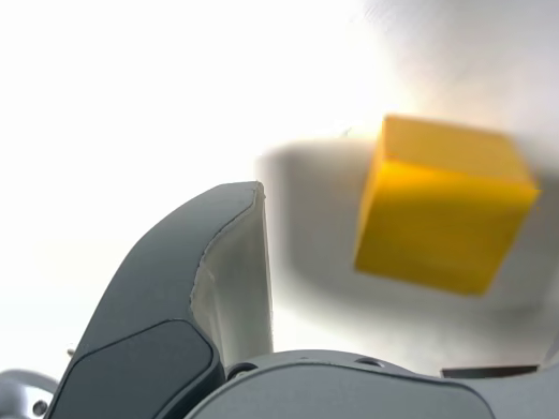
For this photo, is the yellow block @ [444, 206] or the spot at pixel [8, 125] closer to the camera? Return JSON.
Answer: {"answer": "yellow block @ [444, 206]"}
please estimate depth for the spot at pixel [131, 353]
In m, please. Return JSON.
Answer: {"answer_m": 0.069}
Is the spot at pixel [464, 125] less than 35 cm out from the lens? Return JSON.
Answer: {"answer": true}
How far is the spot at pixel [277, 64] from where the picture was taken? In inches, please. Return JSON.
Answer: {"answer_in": 5.8}
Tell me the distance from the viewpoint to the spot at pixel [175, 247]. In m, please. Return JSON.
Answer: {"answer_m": 0.092}
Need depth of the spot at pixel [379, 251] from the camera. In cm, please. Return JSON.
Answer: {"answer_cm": 13.1}
